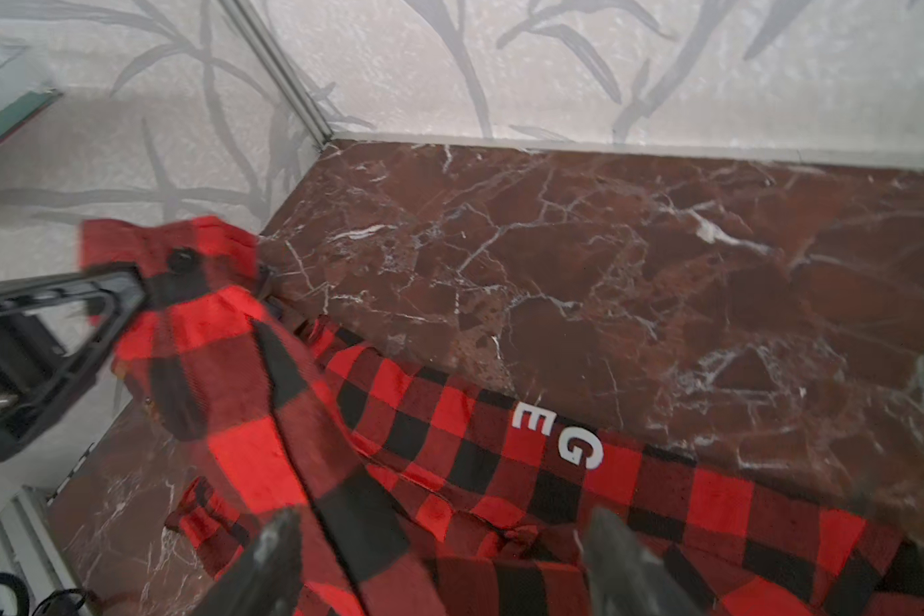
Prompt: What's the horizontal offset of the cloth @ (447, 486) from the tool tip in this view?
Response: right 1.3 cm

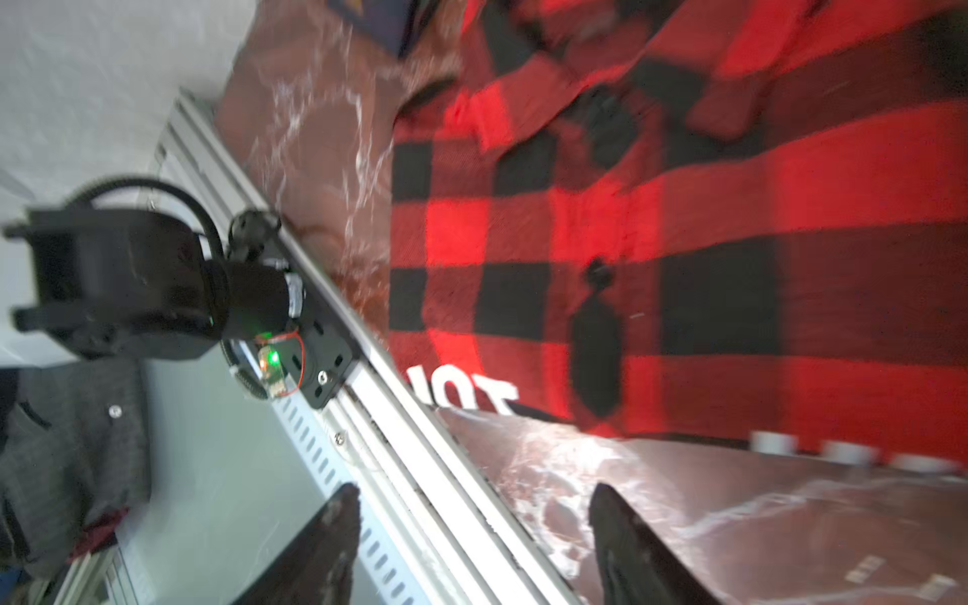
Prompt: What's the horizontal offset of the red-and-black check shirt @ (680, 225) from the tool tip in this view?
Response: right 8.7 cm

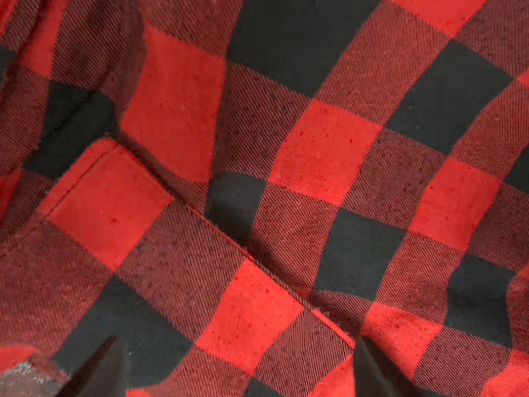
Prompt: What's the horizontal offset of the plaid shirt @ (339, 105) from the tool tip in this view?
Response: right 4.0 cm

